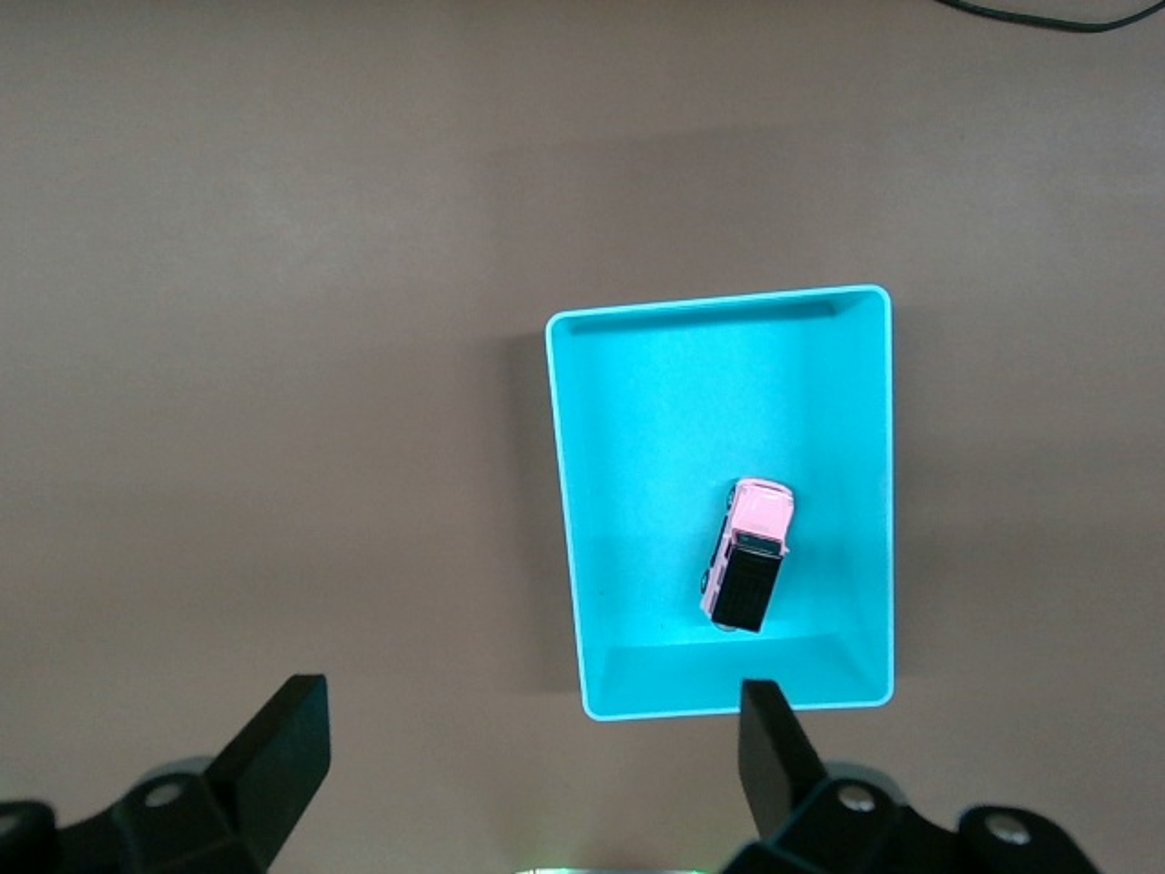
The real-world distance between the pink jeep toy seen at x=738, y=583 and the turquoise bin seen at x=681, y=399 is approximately 15.9cm.
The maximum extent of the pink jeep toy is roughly 12.6cm.
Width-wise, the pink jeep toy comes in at 5.2cm.
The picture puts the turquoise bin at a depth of 59.9cm.
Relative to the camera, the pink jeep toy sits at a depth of 57.1cm.
